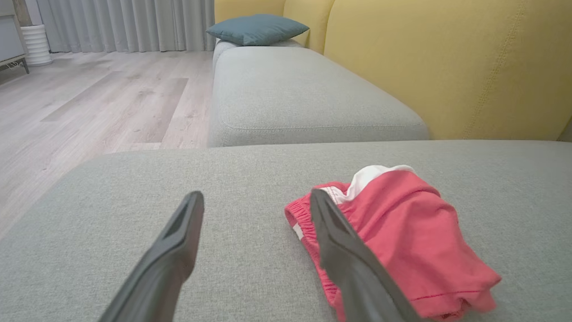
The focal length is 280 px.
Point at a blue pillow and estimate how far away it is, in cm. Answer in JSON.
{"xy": [261, 29], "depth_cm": 158.5}
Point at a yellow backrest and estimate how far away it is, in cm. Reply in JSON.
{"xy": [481, 45], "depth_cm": 58.4}
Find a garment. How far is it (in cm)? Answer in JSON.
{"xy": [401, 218], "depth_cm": 22.6}
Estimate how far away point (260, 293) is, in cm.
23.5
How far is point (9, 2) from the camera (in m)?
2.487
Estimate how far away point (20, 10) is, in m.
2.495
